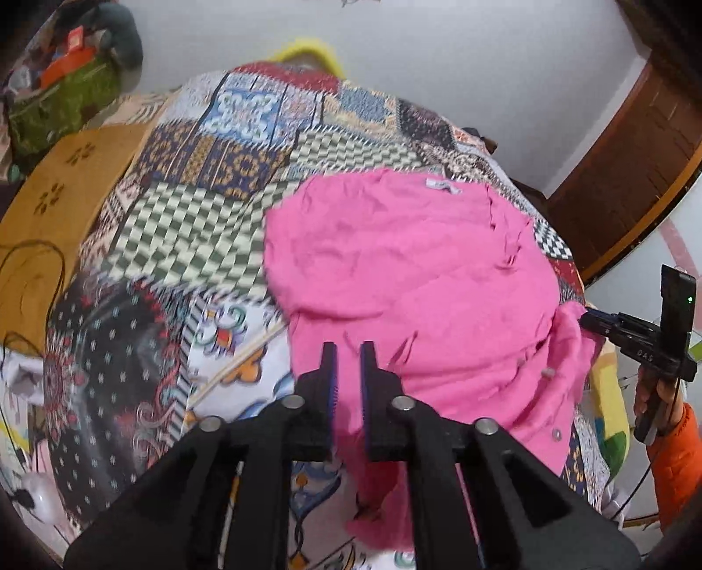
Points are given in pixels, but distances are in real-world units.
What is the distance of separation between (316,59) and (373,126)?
87.0cm

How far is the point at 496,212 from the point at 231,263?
33.5cm

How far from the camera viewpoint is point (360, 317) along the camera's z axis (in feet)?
0.639

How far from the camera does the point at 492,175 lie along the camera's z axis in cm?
49.3

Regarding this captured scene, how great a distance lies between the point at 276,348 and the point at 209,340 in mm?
54

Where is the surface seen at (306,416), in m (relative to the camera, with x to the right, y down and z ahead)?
(-0.013, 0.040, 0.073)

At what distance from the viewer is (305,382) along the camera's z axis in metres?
0.089

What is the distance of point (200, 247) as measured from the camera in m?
0.241

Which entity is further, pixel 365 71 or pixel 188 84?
pixel 365 71

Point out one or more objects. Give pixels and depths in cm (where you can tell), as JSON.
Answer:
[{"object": "patchwork bedspread", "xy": [198, 211], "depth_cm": 29.4}, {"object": "wooden door", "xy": [628, 176]}, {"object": "orange-brown blanket", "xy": [57, 197]}, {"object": "pink knitted cardigan", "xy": [408, 263], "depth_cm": 22.5}]

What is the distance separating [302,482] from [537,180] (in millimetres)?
2498

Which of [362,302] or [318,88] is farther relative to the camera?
[318,88]

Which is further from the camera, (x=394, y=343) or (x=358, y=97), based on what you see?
(x=358, y=97)

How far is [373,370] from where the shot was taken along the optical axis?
0.315 ft

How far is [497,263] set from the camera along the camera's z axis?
0.237m

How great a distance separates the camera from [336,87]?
487 mm

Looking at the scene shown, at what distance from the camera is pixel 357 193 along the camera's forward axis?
0.273m

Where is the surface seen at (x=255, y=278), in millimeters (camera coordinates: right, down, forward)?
(-86, -4, 231)
